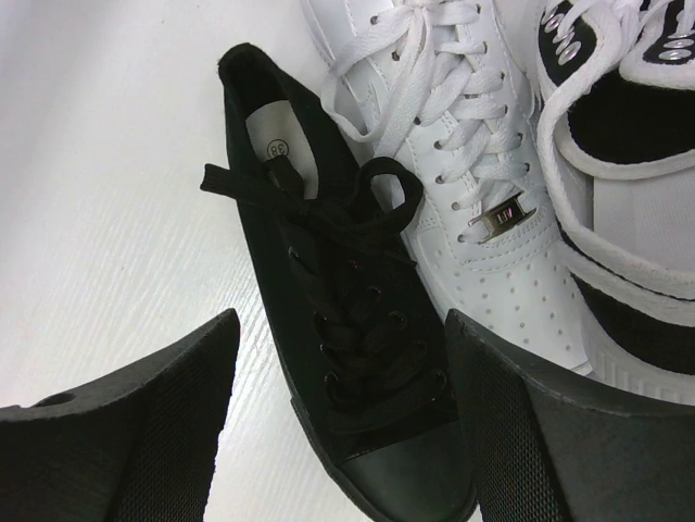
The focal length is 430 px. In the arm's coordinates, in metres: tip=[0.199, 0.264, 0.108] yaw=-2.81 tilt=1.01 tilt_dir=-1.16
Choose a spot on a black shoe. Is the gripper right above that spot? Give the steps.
Black shoe: at (358, 331)
Where the gripper would land: (353, 321)
Offset right in the picture: about 0.002 m
Offset up in the picture: about -0.005 m
Picture right, in the arm's axes = (cos(yaw), sin(yaw)) = (cos(-2.81), sin(-2.81)) = (-0.946, -0.326)
Picture up, in the arm's axes = (-sin(yaw), cos(yaw)) = (0.326, -0.946)
Move = offset right * picture right + offset up * picture up = 0.002 * (-0.946, -0.326) + (-0.005) * (0.326, -0.946) = (-0.004, 0.004) m
New position = tip + move = (0.199, 0.264) + (-0.004, 0.004) = (0.195, 0.268) m
Distance to move = sqrt((-0.004)^2 + 0.004^2) = 0.006 m
Lined up (within 0.02 m)? 0.006 < 0.02, so yes
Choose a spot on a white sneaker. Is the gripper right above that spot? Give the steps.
White sneaker: at (440, 92)
Where the gripper would land: (353, 321)
Offset right in the picture: about 0.038 m
Offset up in the picture: about 0.085 m
Picture right, in the arm's axes = (cos(yaw), sin(yaw)) = (cos(-2.81), sin(-2.81)) = (-0.946, -0.326)
Picture up, in the arm's axes = (-sin(yaw), cos(yaw)) = (0.326, -0.946)
Move = offset right * picture right + offset up * picture up = 0.038 * (-0.946, -0.326) + 0.085 * (0.326, -0.946) = (-0.008, -0.093) m
New position = tip + move = (0.199, 0.264) + (-0.008, -0.093) = (0.191, 0.171) m
Distance to move = sqrt((-0.008)^2 + (-0.093)^2) = 0.093 m
Lined up (within 0.02 m)? 0.093 >= 0.02, so no
